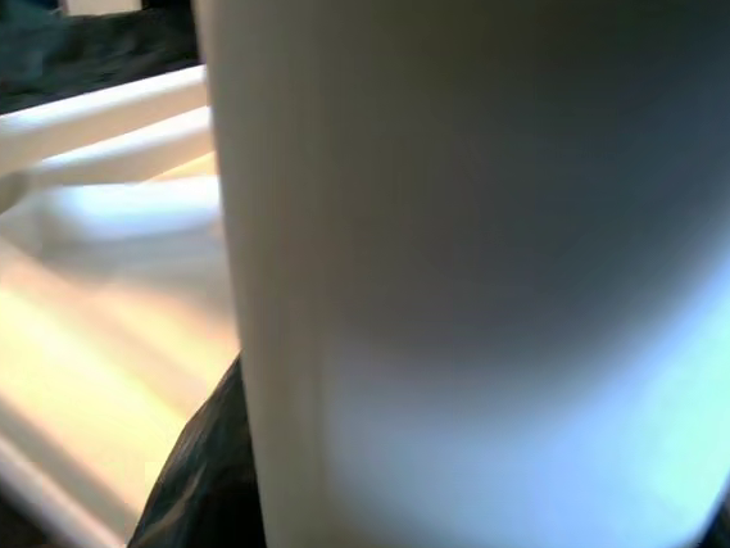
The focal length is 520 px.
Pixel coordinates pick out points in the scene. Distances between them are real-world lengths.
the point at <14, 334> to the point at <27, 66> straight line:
25.1 cm.
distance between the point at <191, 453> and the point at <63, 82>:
32.8 cm.
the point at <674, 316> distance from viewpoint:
5.1 cm.
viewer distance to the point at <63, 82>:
31.5 cm.
